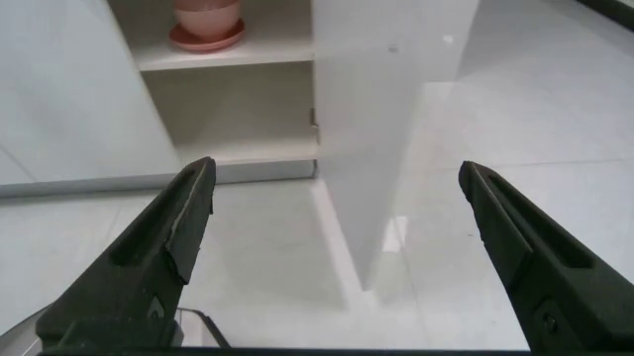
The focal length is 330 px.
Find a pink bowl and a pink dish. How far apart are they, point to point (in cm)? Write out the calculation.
Pink bowl: at (208, 18), depth ≈ 66.4 cm
Pink dish: at (192, 44), depth ≈ 68.8 cm
Gap across the image ≈ 6.0 cm
Depth gap = 68.8 - 66.4 = 2.4 cm
Straight-line distance = sqrt(gap across the image^2 + depth gap^2) = sqrt(6.0^2 + 2.4^2) = 6.5 cm
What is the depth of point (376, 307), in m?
0.75
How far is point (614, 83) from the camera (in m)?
1.43
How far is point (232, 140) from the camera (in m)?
0.92
